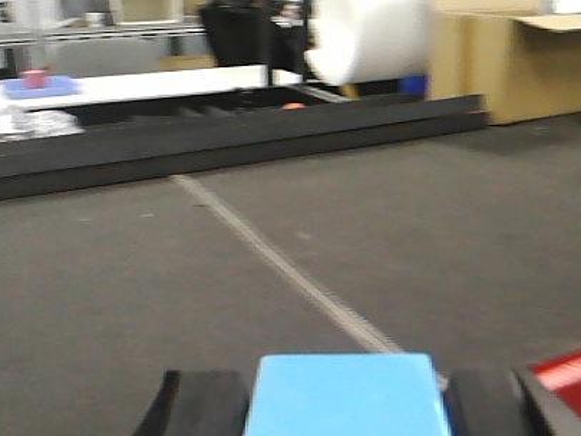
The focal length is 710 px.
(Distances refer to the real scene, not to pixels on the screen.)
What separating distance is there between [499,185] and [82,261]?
676mm

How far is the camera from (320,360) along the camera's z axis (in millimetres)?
113

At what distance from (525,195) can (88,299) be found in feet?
2.26

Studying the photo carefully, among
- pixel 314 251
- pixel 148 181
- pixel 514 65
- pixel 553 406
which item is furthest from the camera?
pixel 514 65

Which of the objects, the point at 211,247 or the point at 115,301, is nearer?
the point at 115,301

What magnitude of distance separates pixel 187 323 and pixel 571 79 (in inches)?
47.53

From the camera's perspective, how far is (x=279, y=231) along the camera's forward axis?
1.04 metres

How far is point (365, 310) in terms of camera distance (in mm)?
798

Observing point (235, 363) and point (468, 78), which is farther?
point (468, 78)

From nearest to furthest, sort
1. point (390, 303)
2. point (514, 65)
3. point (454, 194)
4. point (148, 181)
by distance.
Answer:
1. point (390, 303)
2. point (454, 194)
3. point (148, 181)
4. point (514, 65)

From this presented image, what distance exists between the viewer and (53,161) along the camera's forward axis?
1274 millimetres

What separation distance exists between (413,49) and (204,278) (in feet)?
3.69

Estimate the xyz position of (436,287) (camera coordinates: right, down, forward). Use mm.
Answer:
(175, 84, 840)

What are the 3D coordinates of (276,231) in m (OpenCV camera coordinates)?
(-0.021, 0.020, 1.044)

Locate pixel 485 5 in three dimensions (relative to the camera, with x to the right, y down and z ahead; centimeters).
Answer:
(46.9, -51.3, 169.5)

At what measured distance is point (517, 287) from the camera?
0.83 metres

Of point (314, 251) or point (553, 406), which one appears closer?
point (553, 406)

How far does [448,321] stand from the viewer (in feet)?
2.50

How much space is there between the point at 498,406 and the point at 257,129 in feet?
4.31

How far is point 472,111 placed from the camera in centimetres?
156.8

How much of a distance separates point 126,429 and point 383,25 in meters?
1.36

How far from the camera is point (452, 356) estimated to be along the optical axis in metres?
0.69

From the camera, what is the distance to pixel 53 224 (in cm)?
113.1
